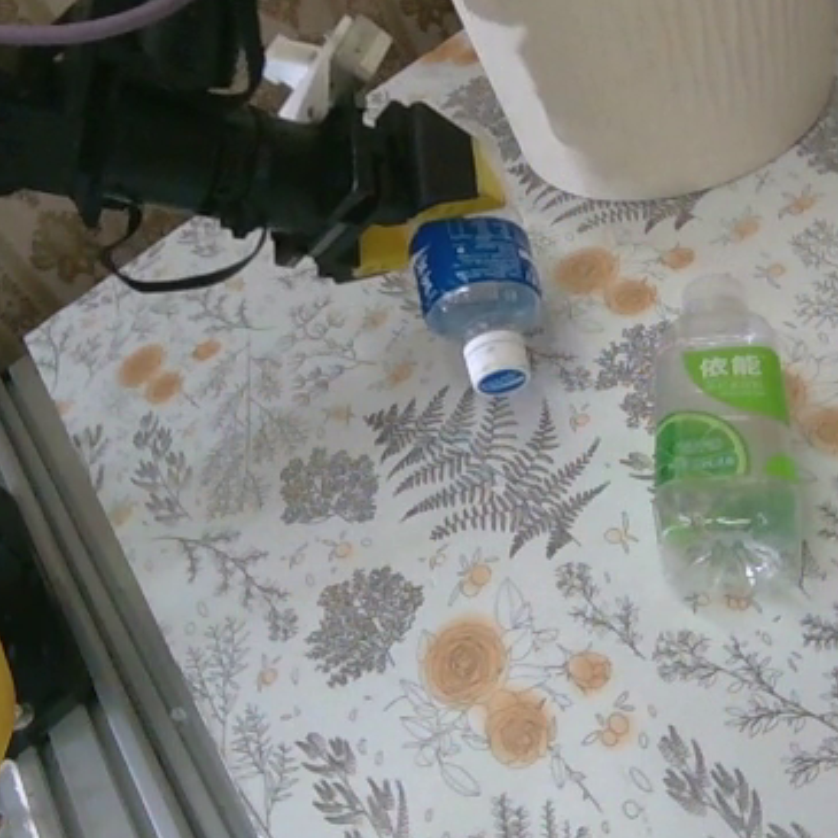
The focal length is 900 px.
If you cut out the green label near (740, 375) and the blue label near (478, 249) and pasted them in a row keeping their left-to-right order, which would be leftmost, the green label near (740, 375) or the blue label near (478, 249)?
the blue label

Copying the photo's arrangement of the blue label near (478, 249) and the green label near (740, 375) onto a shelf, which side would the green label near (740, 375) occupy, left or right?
right

